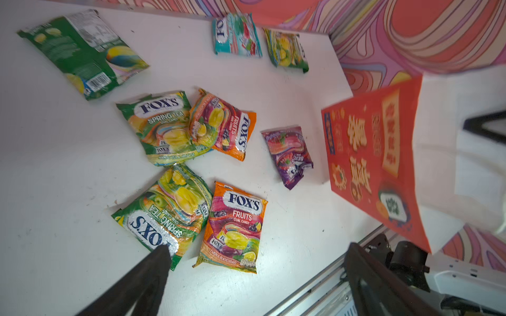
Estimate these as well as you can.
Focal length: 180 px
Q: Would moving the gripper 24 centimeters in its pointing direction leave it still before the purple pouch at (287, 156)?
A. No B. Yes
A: B. Yes
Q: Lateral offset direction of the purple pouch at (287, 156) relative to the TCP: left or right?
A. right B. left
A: A. right
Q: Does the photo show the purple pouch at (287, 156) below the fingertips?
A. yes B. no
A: B. no
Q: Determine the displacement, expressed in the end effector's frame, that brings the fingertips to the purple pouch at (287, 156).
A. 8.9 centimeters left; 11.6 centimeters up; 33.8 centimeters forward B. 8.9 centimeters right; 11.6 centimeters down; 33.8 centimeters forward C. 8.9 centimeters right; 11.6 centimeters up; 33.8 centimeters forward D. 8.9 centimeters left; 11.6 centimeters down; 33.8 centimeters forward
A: B. 8.9 centimeters right; 11.6 centimeters down; 33.8 centimeters forward
